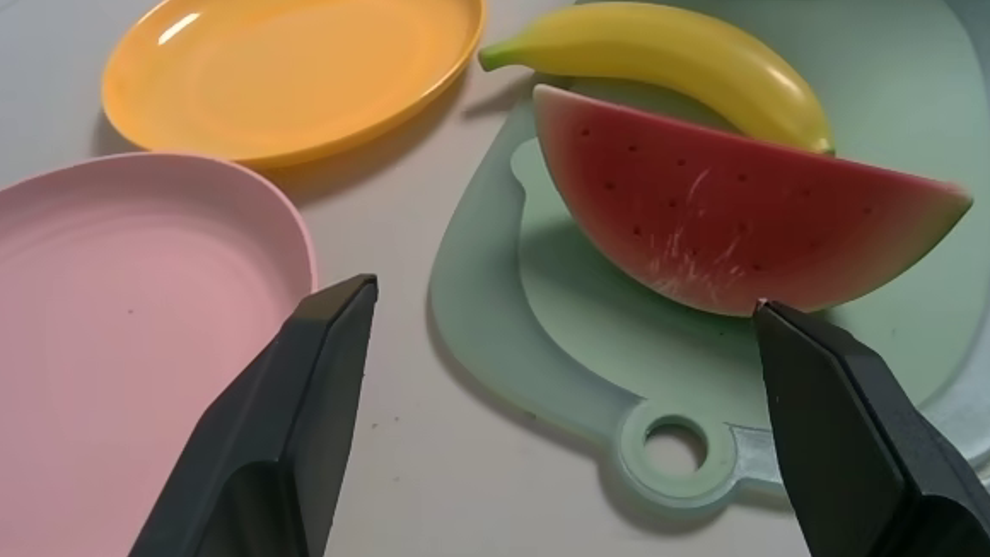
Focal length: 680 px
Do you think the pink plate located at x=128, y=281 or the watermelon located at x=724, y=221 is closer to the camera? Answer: The watermelon
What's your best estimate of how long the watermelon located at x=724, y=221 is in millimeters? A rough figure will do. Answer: 112 millimetres
